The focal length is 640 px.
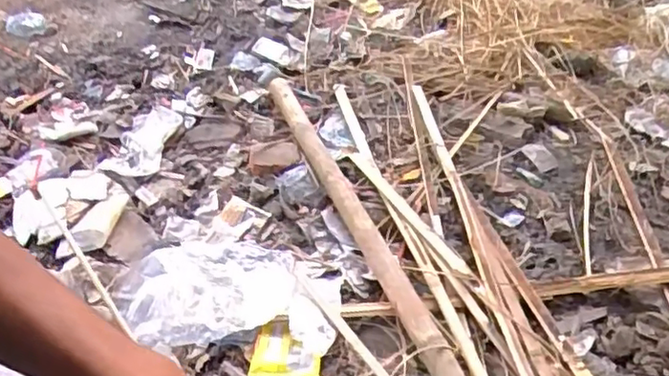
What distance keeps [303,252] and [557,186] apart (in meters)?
0.493

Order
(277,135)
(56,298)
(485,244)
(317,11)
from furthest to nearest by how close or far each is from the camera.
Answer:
(317,11) → (277,135) → (485,244) → (56,298)

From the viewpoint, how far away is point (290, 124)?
4.149 ft

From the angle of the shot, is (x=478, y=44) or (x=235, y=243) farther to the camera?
(x=478, y=44)

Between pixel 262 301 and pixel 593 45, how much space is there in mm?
1024

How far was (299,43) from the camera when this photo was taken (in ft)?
4.727

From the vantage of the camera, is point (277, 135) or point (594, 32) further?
point (594, 32)

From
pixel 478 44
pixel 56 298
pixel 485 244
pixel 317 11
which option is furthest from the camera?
pixel 317 11

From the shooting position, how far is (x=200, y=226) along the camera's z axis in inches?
43.76

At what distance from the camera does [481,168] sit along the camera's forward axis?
3.949ft

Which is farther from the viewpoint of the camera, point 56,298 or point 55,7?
point 55,7

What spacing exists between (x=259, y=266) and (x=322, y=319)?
0.153 m

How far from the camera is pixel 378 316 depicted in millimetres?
960

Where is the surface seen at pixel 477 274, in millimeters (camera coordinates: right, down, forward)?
(225, 136, 1006)

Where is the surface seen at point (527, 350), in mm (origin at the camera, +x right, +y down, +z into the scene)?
(271, 229, 900)

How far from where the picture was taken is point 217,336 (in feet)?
3.093

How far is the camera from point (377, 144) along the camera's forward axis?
127.4 centimetres

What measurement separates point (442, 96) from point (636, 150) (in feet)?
1.278

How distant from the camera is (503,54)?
1.373 m

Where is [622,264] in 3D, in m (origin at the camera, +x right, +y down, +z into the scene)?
(0.467, 0.124, 1.037)

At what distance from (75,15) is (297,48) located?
54.4 centimetres

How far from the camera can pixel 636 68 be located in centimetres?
143.5

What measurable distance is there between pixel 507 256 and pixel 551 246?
0.090m
